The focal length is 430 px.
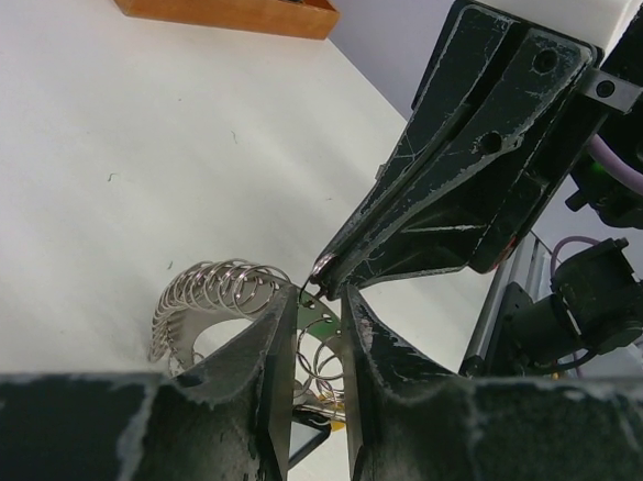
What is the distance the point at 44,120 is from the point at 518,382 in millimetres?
346

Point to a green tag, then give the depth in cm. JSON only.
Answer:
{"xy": [316, 314], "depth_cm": 15.4}

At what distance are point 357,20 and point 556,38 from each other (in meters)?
0.637

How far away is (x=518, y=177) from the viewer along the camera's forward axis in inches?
6.67

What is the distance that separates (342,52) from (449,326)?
0.521 meters

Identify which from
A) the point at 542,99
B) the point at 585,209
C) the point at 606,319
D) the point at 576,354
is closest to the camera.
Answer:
the point at 542,99

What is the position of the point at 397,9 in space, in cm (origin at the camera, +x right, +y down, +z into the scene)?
(12.0, -36.6, 67.1)

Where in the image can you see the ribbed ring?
(213, 295)

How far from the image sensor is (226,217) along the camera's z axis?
1.118ft

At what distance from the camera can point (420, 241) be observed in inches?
7.15

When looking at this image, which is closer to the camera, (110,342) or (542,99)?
(542,99)

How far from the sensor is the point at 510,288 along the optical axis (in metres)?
0.537

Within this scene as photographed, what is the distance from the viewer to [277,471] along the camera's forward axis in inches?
3.21

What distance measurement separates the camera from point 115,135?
1.058 feet

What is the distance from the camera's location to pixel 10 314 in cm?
21.7

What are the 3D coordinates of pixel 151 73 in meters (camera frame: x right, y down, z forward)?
(-0.155, -0.153, 0.388)

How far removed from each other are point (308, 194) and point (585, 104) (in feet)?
0.931

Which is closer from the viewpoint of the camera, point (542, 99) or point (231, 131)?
point (542, 99)

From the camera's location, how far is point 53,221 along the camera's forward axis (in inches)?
10.13
